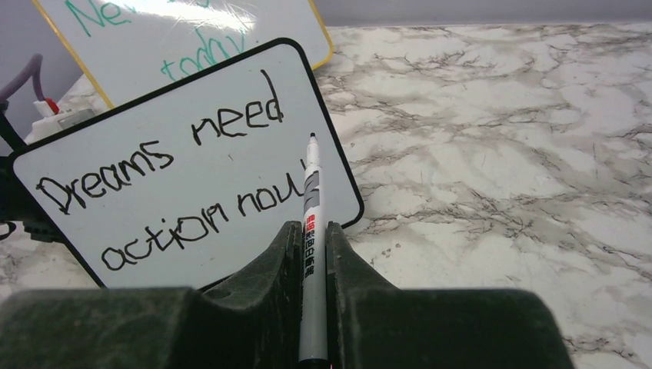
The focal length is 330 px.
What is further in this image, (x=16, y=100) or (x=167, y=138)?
(x=16, y=100)

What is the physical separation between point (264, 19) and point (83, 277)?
451 millimetres

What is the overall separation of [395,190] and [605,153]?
0.843 feet

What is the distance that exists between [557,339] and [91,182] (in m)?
0.383

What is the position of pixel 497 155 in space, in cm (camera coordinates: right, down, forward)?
(21.8, -4.1, 42.8)

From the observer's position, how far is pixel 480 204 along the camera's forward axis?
1.299 feet

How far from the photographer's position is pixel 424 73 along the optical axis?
535 millimetres

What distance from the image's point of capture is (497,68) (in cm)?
51.3

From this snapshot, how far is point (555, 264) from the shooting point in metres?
0.345

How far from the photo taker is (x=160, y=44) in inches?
19.05

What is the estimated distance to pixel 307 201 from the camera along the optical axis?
152 millimetres

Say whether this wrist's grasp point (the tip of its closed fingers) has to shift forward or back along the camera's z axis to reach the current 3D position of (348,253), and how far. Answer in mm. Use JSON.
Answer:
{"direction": "back", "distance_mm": 45}

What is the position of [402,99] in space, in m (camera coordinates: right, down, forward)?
(0.114, -0.134, 0.511)

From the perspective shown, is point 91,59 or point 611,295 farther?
point 91,59

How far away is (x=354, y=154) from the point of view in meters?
0.471

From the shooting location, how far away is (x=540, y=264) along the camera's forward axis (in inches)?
13.68

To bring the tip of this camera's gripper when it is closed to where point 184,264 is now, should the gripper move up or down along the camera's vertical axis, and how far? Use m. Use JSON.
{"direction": "down", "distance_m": 0.066}

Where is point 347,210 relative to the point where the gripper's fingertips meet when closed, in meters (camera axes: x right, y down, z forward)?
(0.027, 0.007, 0.224)

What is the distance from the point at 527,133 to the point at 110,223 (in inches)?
19.93

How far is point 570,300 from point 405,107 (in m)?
0.316

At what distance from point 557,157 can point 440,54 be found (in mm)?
254

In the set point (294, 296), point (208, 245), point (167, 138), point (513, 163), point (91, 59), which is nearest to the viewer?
point (294, 296)

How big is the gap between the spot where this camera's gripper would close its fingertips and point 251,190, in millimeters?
214

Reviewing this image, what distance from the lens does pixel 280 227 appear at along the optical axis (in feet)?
1.206

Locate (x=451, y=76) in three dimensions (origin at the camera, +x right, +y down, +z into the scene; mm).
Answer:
(194, -173, 520)

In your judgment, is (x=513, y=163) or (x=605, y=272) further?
(x=513, y=163)

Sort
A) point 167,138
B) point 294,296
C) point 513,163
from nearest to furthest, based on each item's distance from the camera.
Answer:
1. point 294,296
2. point 167,138
3. point 513,163
